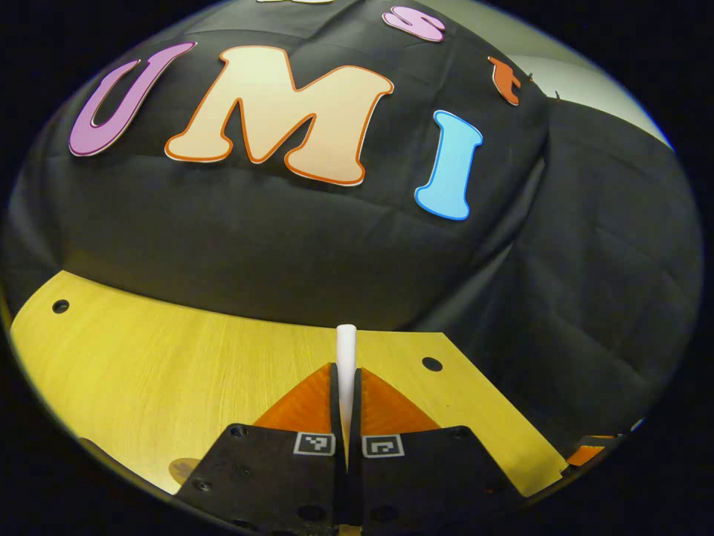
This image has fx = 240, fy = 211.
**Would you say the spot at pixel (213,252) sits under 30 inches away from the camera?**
yes

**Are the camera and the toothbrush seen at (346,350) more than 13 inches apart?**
no

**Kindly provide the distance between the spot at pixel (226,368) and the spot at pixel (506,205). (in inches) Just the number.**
31.2

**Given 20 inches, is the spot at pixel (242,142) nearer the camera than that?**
yes

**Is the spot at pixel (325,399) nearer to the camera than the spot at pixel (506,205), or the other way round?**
spot at pixel (325,399)

